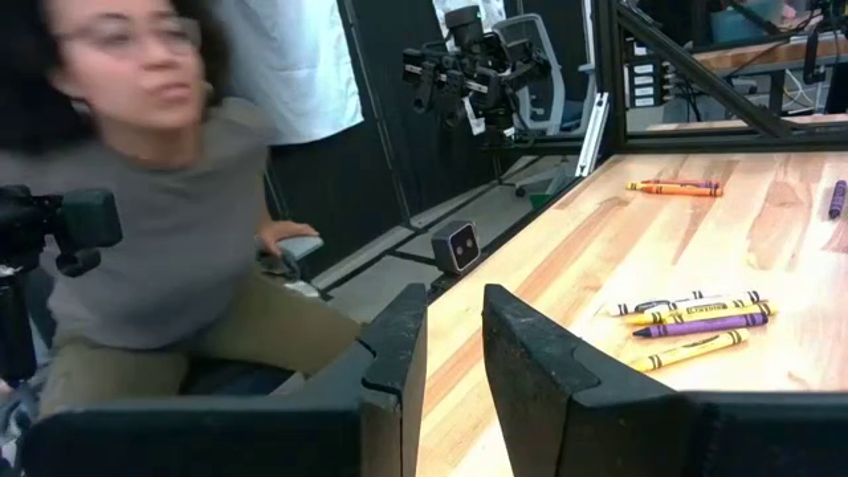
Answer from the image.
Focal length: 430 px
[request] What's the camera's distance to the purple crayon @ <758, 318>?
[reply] 30.3 cm
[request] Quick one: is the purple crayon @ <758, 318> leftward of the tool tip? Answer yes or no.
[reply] no
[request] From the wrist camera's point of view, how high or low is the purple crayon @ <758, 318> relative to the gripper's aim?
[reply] 10.6 cm down
